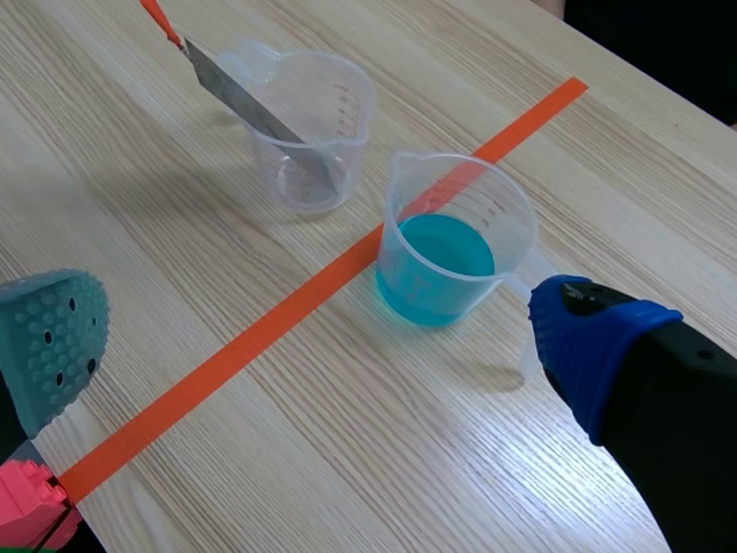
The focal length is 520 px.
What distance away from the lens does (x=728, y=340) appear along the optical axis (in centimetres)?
38.4

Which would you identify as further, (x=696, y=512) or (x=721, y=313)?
(x=721, y=313)

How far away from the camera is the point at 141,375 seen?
337 millimetres

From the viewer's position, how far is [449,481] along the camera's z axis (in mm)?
321

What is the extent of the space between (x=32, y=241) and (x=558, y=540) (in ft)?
1.350

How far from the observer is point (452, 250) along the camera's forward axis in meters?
0.360

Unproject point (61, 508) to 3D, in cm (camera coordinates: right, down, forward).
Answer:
(-17.5, 13.3, 29.2)

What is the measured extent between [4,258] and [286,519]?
10.71 inches

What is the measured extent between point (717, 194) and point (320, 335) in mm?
370

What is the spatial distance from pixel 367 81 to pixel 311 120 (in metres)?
0.063

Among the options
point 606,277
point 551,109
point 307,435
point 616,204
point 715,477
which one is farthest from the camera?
point 551,109

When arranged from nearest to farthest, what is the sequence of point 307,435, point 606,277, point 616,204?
point 307,435, point 606,277, point 616,204

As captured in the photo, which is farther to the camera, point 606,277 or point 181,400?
point 606,277

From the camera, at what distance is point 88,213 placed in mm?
392

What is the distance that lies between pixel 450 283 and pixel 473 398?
0.097 metres

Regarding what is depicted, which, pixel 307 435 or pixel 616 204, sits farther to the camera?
pixel 616 204

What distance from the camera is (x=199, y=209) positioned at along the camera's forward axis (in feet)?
1.318

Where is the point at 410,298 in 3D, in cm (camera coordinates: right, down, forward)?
(2.7, 1.4, 32.9)

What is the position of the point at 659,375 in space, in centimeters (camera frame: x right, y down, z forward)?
(4.4, 1.5, 7.8)

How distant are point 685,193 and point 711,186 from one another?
0.028m

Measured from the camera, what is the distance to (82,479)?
0.998 ft

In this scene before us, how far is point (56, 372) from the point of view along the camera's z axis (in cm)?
9.6

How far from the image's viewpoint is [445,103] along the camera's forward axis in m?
0.479
